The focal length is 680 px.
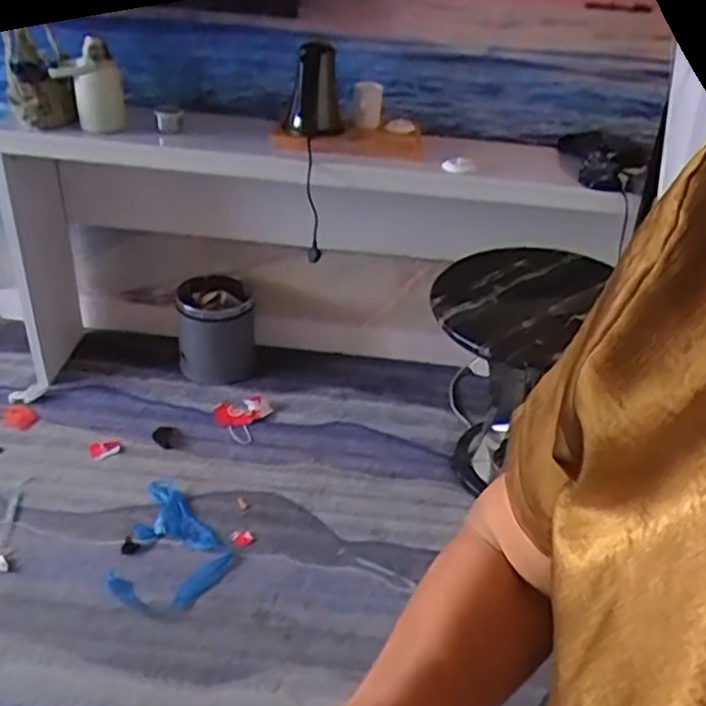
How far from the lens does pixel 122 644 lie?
135.2cm

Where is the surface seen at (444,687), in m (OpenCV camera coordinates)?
(0.048, 0.178, 0.363)

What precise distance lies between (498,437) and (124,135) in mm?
1264

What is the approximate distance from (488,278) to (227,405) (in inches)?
33.84

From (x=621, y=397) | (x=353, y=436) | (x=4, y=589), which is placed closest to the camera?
(x=621, y=397)

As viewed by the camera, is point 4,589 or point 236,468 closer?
point 4,589

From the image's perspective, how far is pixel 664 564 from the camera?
0.737 feet

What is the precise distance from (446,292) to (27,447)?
1157mm

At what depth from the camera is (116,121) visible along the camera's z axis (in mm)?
1738

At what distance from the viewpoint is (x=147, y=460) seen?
178.4 centimetres

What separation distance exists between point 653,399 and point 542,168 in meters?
1.781

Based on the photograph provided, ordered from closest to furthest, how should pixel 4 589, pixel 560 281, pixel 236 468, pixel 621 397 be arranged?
pixel 621 397, pixel 4 589, pixel 560 281, pixel 236 468

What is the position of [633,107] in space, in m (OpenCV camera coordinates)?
(0.754, -0.659, 1.836)

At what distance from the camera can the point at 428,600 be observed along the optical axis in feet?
1.286

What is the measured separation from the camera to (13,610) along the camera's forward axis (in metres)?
1.396

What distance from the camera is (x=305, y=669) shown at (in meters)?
1.342

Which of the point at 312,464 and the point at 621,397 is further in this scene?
the point at 312,464

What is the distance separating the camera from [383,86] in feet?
5.991

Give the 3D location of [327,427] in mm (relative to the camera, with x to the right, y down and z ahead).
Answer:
(-75, 217, 1977)

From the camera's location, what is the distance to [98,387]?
201.0 cm

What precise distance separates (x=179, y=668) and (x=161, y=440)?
652 millimetres

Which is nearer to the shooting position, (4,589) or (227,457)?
(4,589)

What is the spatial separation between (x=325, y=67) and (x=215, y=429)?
982mm
